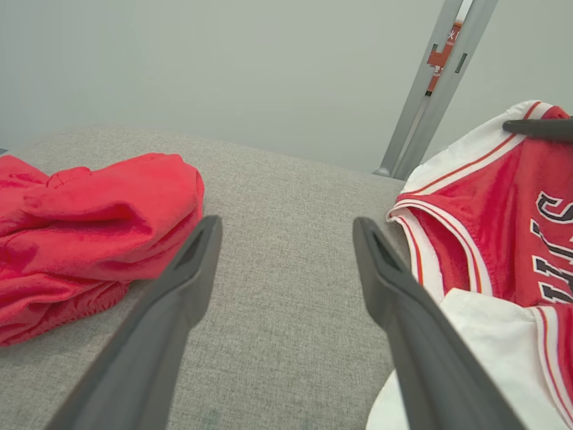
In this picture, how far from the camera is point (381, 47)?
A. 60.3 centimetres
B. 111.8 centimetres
A

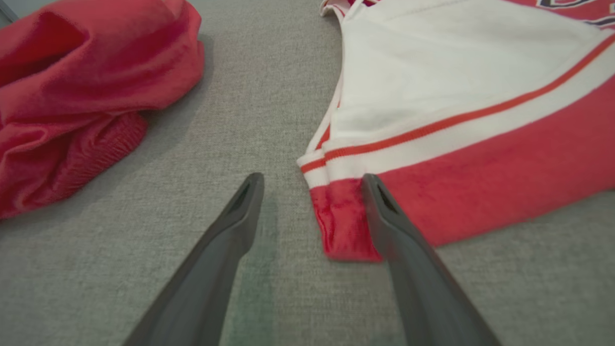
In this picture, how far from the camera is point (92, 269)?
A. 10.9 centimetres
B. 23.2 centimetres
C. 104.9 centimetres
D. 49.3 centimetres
A

